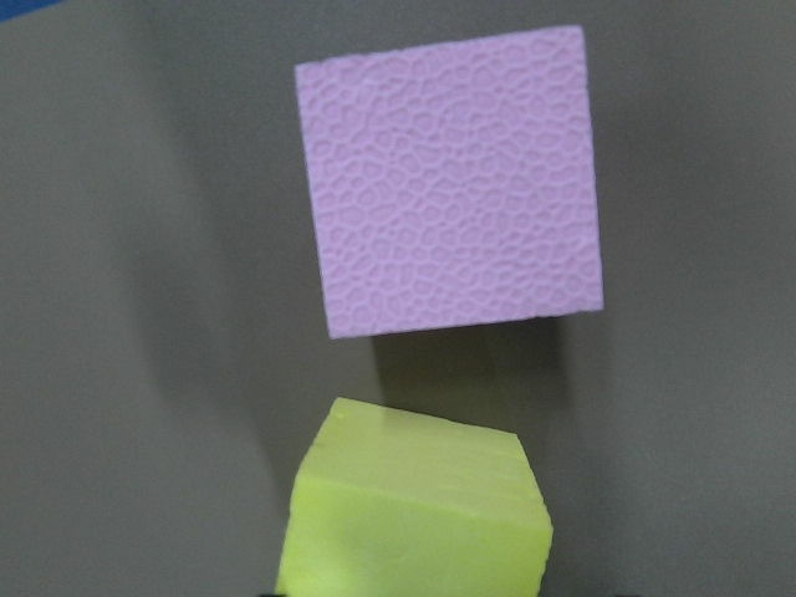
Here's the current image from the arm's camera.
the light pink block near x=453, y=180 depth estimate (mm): 124
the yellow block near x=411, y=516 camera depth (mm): 135
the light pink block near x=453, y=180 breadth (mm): 61
